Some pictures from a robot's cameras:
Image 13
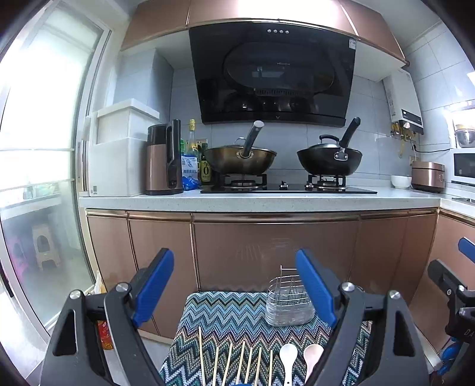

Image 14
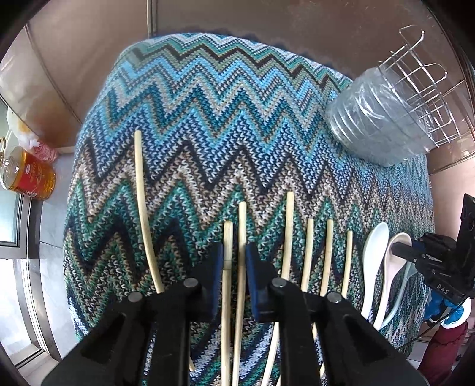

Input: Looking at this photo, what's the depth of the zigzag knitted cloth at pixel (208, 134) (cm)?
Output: 13.8 centimetres
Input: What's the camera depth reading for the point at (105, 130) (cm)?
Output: 11.0 centimetres
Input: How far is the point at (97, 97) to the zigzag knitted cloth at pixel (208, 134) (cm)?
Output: 12.3 centimetres
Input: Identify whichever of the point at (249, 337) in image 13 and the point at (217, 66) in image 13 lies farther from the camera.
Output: The point at (217, 66) in image 13
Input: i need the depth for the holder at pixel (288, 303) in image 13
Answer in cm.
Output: 39.6 centimetres
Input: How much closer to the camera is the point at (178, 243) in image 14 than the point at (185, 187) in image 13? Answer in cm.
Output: 63.5 centimetres
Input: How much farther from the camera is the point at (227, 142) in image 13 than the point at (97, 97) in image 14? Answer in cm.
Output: 96.5 centimetres
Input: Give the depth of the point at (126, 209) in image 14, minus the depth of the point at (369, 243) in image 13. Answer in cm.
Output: -42.0 centimetres
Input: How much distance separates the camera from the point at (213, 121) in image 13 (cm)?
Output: 102.0 centimetres
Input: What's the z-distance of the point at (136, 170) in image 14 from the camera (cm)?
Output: 11.4 centimetres
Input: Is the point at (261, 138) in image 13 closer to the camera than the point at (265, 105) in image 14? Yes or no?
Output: No
